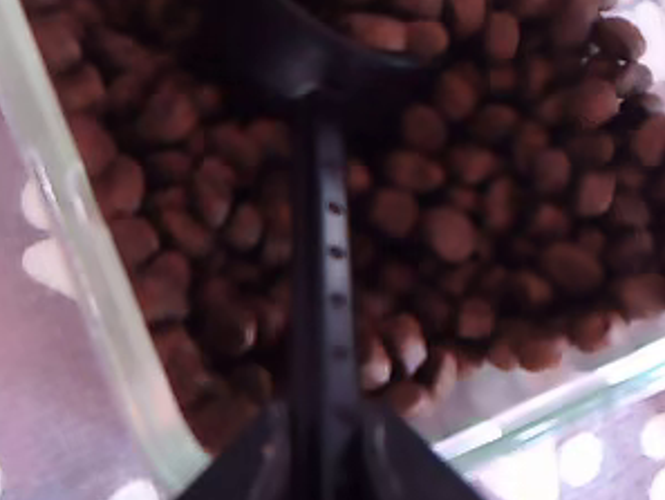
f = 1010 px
| farther one between the spot at pixel column 182, row 178 and the spot at pixel column 52, row 202 | The spot at pixel column 182, row 178 |
| the spot at pixel column 639, row 267 z distance from camera | 175mm |
| Euclidean distance the spot at pixel column 572, row 438 to the spot at pixel column 209, row 285 | 94mm |
